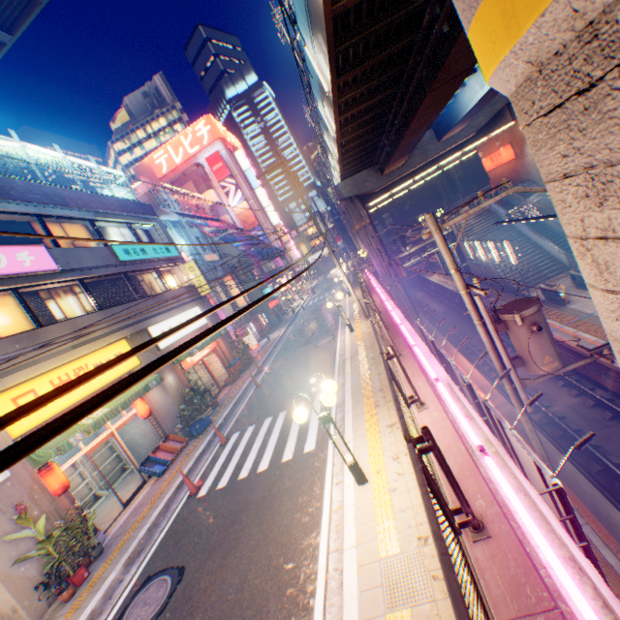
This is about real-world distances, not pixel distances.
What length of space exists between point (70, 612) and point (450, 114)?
30.8 meters

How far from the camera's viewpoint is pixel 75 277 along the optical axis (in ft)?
42.0

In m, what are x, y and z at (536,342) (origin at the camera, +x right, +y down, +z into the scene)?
(5.03, 0.72, 6.89)

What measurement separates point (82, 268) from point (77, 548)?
33.5 feet

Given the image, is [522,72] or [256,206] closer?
[522,72]

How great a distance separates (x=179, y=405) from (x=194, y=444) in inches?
110

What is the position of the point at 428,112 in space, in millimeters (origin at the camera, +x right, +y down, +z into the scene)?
(5883, -9773, 15367)

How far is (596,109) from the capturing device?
4.83 feet

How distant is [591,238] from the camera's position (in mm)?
1905

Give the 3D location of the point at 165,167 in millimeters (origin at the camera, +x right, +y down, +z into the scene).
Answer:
(-24571, -24242, 52594)

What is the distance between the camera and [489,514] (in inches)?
131

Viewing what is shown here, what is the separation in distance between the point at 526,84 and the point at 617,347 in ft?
6.13

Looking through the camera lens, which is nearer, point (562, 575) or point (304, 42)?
point (562, 575)

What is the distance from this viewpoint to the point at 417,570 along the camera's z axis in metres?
4.19

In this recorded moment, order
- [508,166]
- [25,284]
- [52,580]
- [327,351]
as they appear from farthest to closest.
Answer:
[508,166] → [327,351] → [25,284] → [52,580]

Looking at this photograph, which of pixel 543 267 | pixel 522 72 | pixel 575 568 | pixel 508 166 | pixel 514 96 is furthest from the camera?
pixel 508 166

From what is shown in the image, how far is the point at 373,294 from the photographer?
17047mm

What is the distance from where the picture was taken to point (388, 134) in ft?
65.0

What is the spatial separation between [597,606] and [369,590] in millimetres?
2553

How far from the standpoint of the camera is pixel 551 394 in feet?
50.9

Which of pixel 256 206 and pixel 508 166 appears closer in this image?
pixel 508 166

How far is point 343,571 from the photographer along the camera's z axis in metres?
4.70

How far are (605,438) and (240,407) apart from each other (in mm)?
15241
